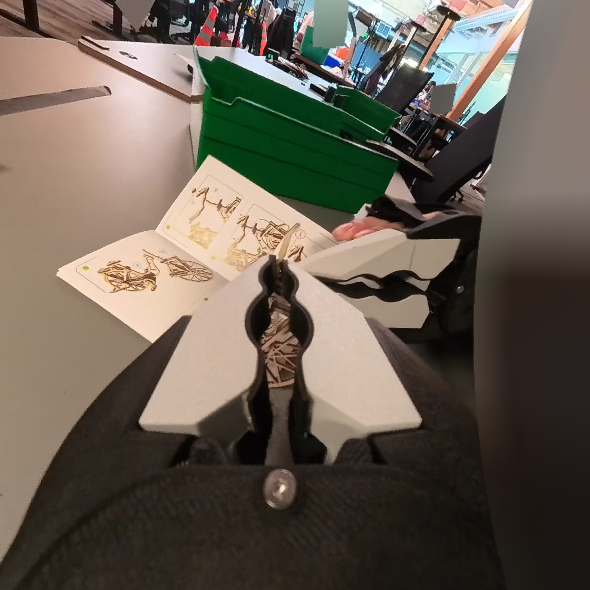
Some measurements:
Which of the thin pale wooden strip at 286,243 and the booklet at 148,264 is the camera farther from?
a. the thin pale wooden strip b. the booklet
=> a
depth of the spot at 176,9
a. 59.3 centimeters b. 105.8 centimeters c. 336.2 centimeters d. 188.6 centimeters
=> c
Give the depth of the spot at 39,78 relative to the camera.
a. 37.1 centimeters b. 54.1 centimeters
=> a
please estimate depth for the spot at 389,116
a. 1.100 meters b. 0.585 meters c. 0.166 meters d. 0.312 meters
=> a
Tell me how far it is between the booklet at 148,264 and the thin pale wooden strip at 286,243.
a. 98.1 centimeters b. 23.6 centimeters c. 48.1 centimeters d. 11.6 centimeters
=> d
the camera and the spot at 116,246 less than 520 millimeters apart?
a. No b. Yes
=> b
